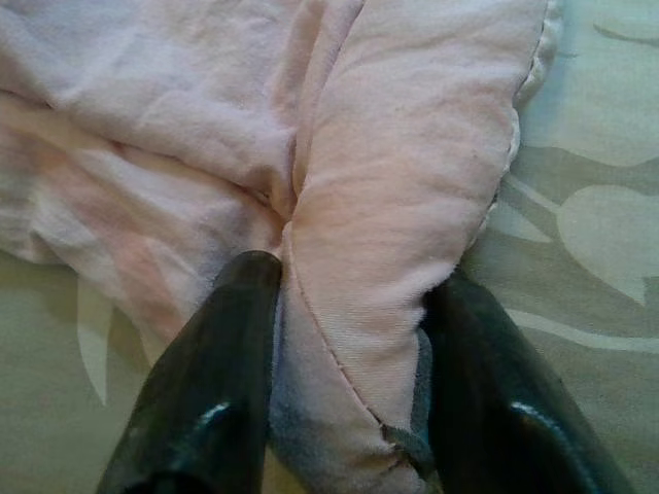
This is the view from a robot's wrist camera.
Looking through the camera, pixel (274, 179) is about 10 cm away.
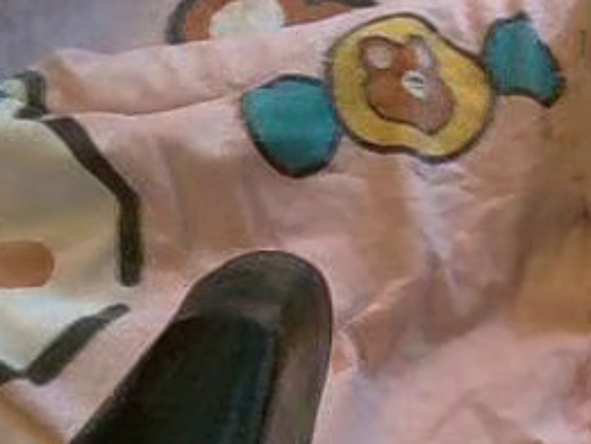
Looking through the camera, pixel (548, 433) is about 32 cm away.
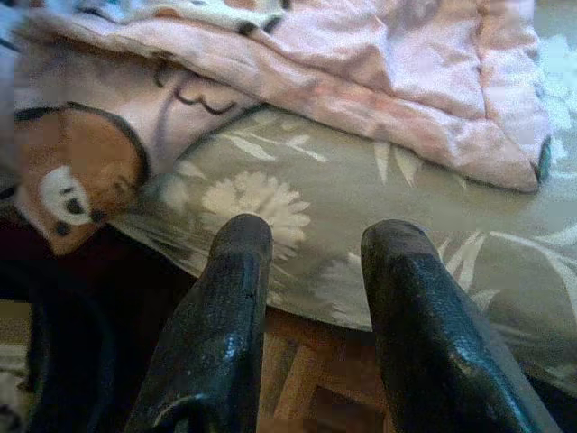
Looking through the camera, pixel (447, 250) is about 30 cm away.
